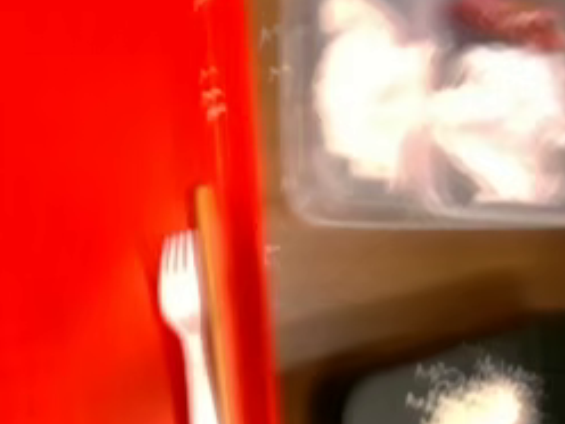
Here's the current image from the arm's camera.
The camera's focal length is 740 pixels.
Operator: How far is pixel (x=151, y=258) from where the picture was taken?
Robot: 0.390 m
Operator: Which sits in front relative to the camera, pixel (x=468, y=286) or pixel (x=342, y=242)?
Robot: pixel (x=342, y=242)
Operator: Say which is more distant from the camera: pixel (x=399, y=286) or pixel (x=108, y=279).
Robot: pixel (x=399, y=286)
